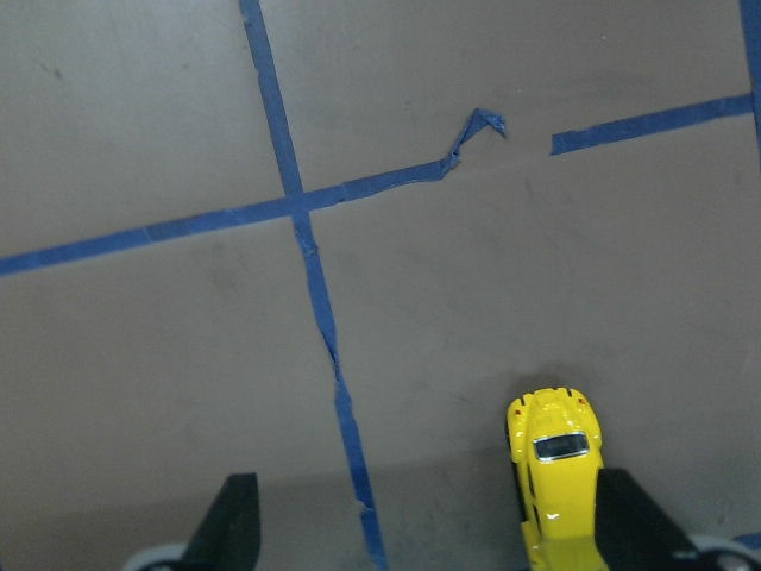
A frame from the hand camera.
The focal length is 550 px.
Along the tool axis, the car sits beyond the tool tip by 0.11 m.
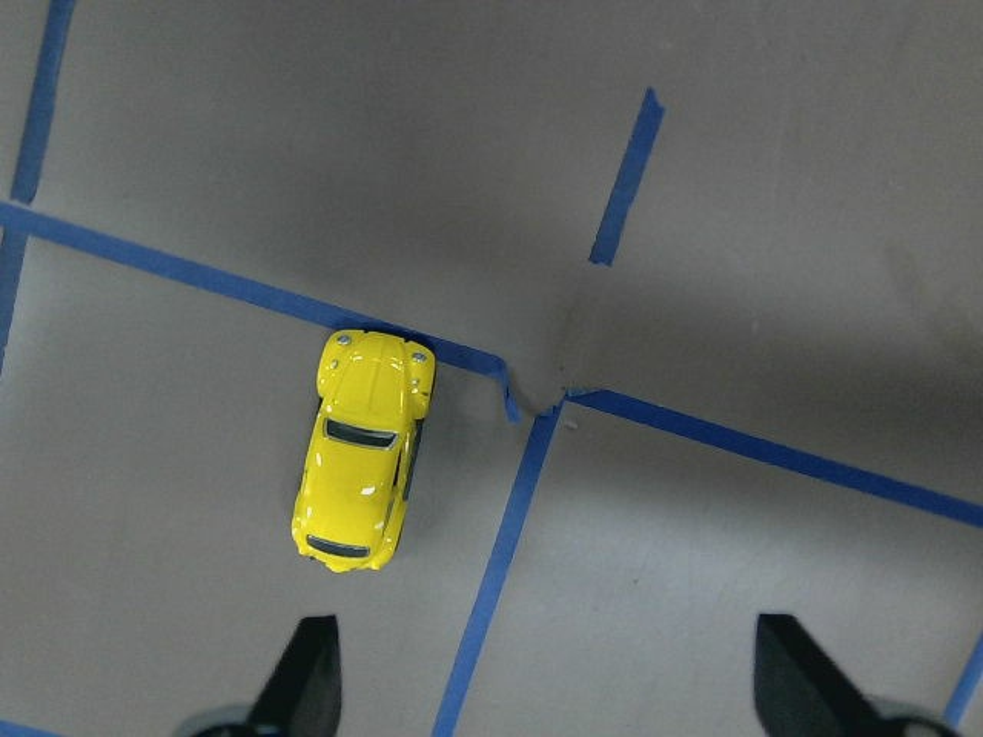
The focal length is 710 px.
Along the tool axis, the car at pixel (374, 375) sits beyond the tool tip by 0.14 m.
